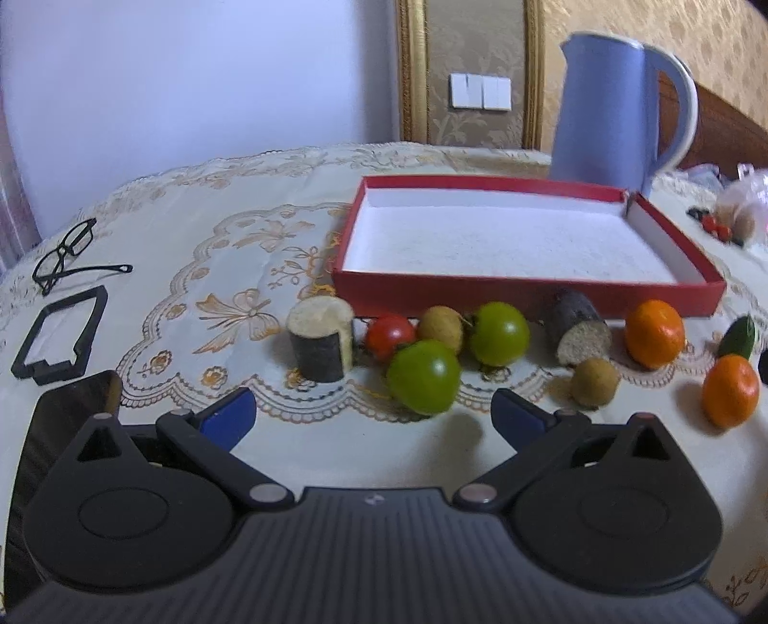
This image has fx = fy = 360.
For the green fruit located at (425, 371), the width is 3.4 cm.
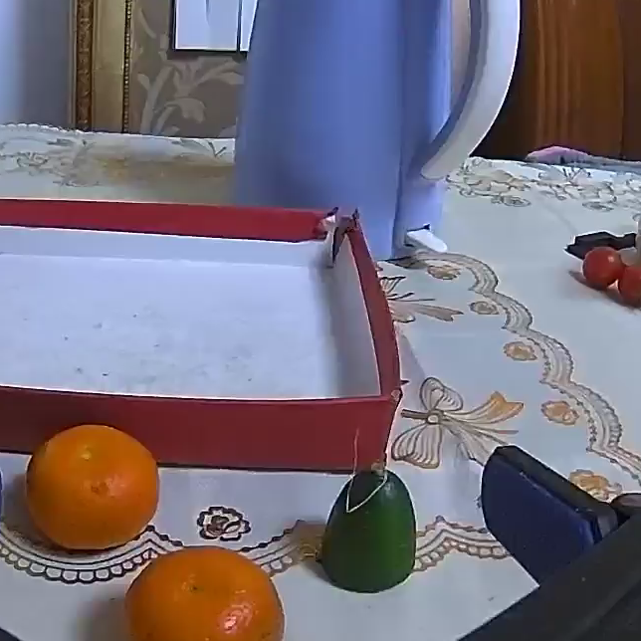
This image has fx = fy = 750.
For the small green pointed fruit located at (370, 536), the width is 2.9 cm.
